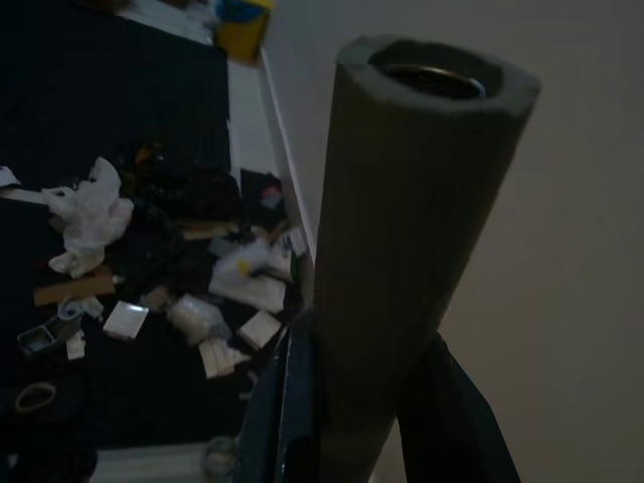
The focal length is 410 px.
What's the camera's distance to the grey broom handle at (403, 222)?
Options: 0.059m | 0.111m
0.059m
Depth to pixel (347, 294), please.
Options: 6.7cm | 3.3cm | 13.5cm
6.7cm
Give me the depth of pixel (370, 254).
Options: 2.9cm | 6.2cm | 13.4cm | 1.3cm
6.2cm
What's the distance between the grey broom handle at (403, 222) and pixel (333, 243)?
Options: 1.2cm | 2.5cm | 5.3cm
1.2cm
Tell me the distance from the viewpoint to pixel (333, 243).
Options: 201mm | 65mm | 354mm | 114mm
65mm
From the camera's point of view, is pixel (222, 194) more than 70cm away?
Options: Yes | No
Yes
